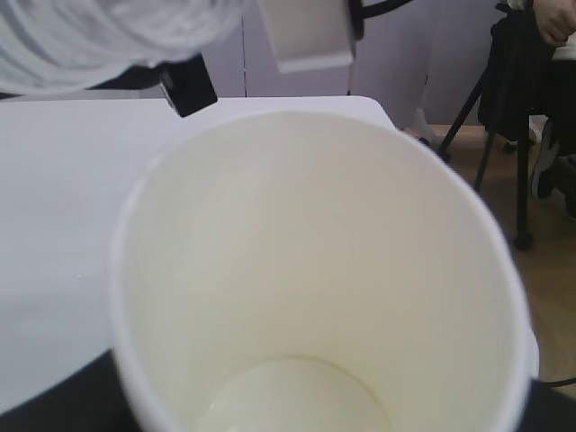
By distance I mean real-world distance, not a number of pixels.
Give me the direct distance from point (229, 93) to point (565, 87). Somewhere around 1.22 m.
How far into the scene is point (565, 87), counting from the camera? The camera is 1.51 m from point (565, 87).
Is point (85, 356) more distant from the camera than 0.2 m? True or false? true
Report the depth value at point (471, 148). Approximately 2.23 m.
What is the distance between the camera and point (45, 209)? Estimated at 0.37 m.
Give me the direct distance from point (45, 209) to point (4, 397). roughly 0.18 m
Ranking point (229, 93) and point (4, 397) by distance from the camera, which comes out farther? Point (229, 93) is further.
Please tell me the depth of point (36, 177) as seen from the camera. Depth: 0.41 m.
